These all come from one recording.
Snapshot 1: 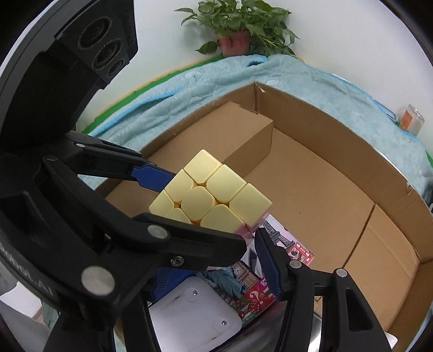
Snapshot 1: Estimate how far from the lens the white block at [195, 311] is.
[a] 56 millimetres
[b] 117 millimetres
b
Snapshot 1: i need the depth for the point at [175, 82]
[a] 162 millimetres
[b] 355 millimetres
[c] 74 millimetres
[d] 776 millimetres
b
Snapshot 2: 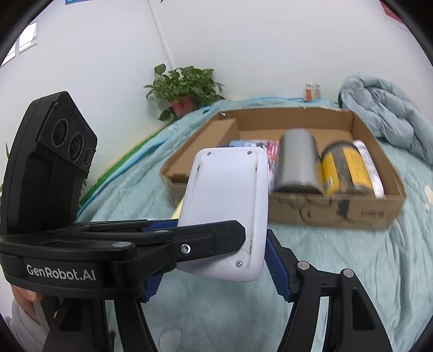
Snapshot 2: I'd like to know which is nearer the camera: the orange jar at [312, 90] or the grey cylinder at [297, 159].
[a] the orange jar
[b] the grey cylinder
b
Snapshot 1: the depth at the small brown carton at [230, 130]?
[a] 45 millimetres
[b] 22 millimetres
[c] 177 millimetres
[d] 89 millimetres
c
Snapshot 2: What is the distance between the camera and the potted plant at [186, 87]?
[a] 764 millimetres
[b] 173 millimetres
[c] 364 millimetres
a
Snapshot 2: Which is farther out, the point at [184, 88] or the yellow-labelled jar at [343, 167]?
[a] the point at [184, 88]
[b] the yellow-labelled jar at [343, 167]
a
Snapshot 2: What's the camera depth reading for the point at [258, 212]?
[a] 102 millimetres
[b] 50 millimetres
a
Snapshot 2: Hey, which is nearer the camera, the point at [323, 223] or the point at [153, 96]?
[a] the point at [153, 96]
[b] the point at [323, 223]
b
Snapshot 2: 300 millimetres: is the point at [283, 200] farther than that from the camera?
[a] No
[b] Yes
a
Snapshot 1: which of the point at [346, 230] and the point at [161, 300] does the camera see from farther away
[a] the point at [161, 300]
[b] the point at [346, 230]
b
